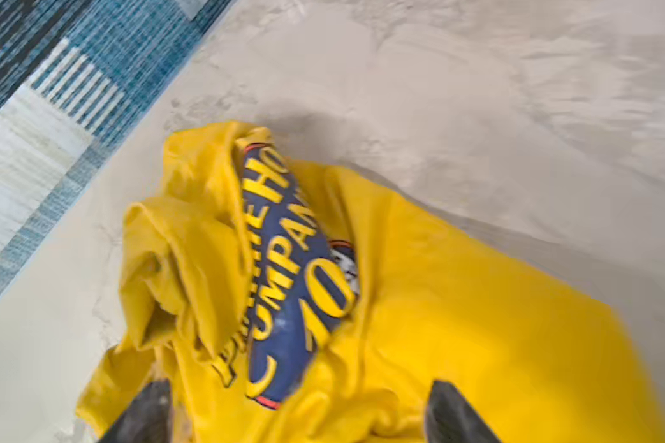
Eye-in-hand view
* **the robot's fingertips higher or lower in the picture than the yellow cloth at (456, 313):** lower
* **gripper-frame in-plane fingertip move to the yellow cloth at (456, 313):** 0.091 m right, 0.090 m down
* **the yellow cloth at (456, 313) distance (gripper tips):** 0.175 m
